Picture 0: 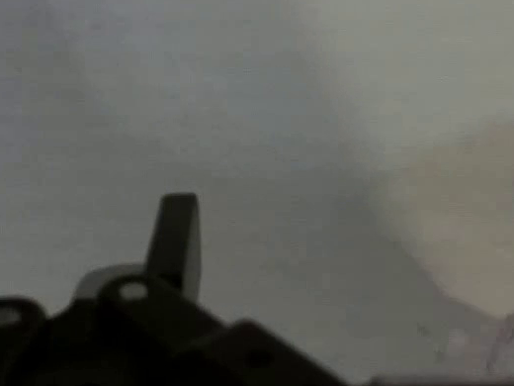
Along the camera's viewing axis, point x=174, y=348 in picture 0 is 0.100 metres out.
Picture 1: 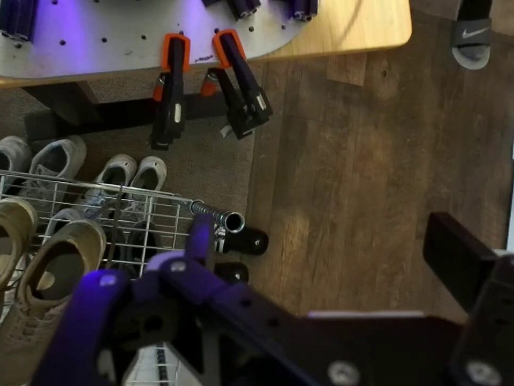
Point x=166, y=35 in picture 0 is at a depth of 0.306 metres.
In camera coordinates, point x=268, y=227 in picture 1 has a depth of 1.245 metres.
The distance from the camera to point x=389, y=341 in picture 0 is 0.253 metres.
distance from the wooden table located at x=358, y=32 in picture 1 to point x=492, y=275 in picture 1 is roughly 0.431 metres
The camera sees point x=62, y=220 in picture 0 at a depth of 0.319 metres.
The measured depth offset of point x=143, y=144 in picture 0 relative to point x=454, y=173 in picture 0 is 0.058 metres.
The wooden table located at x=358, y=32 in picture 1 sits 0.479 metres from the camera.
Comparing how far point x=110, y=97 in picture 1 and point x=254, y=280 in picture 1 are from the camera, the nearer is point x=110, y=97 in picture 1.
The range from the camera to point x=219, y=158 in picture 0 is 0.291 metres.
